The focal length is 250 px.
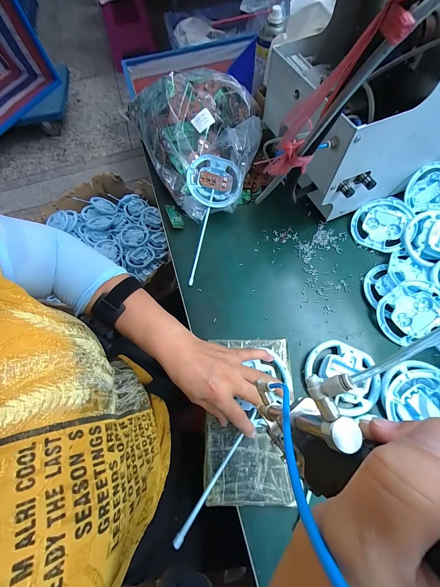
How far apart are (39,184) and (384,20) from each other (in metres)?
1.935

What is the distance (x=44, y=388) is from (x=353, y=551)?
0.659 ft

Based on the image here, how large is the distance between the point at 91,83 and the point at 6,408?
2.546 meters

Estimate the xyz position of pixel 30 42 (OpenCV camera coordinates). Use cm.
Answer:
(-110.8, -146.2, 146.8)

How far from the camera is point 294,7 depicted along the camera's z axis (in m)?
0.400

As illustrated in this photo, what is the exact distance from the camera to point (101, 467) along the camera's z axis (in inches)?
7.68

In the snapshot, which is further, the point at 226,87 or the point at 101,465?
the point at 226,87

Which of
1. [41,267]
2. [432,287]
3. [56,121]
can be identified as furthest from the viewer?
[56,121]

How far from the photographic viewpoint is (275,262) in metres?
0.460

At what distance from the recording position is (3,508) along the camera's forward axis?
143mm

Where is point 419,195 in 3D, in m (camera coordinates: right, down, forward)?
(0.378, -0.186, 0.476)

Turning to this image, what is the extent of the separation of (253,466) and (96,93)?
2.502 meters

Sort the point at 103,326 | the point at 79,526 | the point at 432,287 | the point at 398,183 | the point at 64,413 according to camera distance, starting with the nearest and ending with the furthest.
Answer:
the point at 79,526
the point at 64,413
the point at 103,326
the point at 432,287
the point at 398,183

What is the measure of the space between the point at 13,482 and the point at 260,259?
413 millimetres

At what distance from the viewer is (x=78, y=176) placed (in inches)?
61.57

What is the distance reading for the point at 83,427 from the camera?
19.8 cm

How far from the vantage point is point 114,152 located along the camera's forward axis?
1.645 metres

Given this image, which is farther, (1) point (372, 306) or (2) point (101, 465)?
(1) point (372, 306)

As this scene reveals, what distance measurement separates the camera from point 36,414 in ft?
0.576

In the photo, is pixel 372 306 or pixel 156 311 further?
pixel 372 306

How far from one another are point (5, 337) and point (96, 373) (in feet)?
0.244

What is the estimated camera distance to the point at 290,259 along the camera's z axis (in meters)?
0.465

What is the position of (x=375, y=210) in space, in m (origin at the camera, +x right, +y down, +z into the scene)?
(0.293, -0.156, 0.474)
